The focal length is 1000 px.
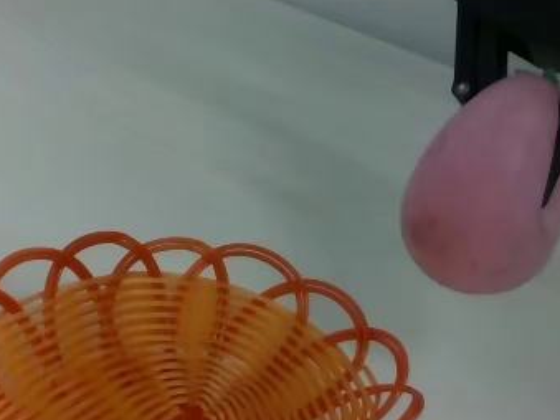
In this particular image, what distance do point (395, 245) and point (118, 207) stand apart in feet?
0.43

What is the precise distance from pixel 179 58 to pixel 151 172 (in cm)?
17.3

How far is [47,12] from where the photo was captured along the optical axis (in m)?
0.62

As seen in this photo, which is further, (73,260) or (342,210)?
(342,210)

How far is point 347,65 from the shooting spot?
2.340ft

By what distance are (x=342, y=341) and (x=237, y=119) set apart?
0.804 ft

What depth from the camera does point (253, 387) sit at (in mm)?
310

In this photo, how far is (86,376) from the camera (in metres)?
0.29

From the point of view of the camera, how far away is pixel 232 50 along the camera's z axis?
2.184ft

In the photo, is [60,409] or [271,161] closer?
[60,409]

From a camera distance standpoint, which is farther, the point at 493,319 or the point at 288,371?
the point at 493,319

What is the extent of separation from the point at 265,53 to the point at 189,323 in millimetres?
390

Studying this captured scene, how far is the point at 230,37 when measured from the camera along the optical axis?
27.23 inches

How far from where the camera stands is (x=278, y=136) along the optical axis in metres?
0.55

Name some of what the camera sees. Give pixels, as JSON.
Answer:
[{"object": "peach", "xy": [488, 189]}]

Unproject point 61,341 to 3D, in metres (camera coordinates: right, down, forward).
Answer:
(-0.063, 0.038, 0.287)

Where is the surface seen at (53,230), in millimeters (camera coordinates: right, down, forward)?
(-88, 8, 384)

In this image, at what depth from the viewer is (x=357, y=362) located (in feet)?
1.04
